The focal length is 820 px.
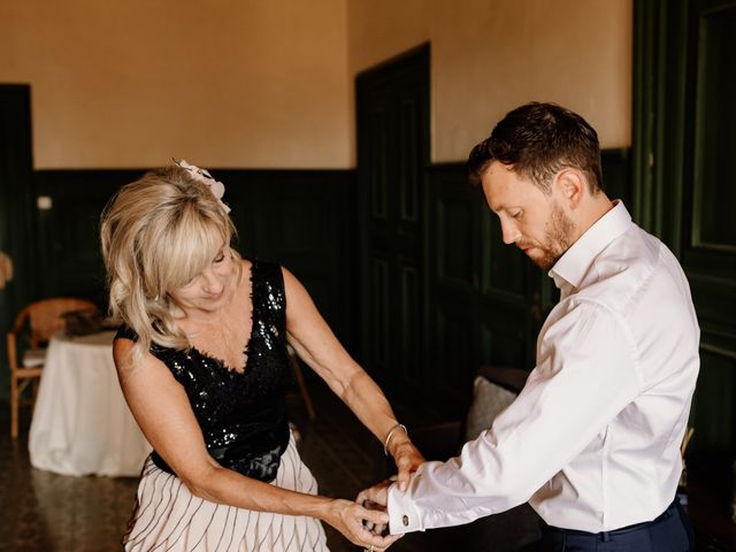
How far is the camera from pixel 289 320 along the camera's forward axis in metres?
2.26

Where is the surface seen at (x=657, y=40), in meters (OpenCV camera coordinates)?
(1.15, -0.94, 3.27)

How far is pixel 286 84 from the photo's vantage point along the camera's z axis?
734 centimetres

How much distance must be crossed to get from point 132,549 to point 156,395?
0.43 m

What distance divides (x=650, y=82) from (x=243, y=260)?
196 centimetres

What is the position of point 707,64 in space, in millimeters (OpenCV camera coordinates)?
(1260, -782, 3045)

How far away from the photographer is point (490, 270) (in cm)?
484

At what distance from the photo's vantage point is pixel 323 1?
287 inches

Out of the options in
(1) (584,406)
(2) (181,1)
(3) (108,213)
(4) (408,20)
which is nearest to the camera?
(1) (584,406)

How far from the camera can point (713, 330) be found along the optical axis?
9.96 feet

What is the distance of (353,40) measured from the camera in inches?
284

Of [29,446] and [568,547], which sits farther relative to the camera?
[29,446]

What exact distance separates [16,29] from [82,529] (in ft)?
13.9

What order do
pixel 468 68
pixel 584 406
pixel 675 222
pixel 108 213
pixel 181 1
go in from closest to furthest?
pixel 584 406 → pixel 108 213 → pixel 675 222 → pixel 468 68 → pixel 181 1

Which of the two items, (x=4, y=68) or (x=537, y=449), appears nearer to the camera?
(x=537, y=449)

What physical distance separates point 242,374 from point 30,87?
5499 mm

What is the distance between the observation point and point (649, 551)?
1.63 meters

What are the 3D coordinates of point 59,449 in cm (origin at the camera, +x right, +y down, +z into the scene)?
(-199, 111, 529)

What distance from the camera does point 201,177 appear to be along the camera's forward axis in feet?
6.64

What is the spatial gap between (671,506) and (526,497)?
0.36 meters

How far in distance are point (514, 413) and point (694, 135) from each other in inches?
77.6

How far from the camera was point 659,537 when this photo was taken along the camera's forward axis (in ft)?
5.44

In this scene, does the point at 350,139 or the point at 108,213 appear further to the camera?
the point at 350,139
